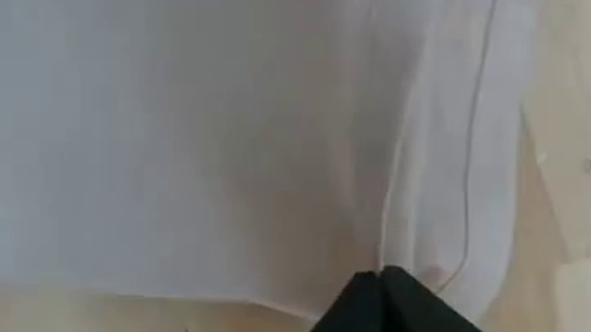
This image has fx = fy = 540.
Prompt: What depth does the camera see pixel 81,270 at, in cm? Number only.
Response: 14.2

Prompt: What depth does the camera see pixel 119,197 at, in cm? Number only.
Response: 14.4

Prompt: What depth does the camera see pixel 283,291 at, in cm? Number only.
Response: 14.3

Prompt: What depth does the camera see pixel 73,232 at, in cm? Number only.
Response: 14.2

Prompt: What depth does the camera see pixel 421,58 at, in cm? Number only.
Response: 14.9

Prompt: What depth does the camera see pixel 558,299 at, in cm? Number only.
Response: 14.9

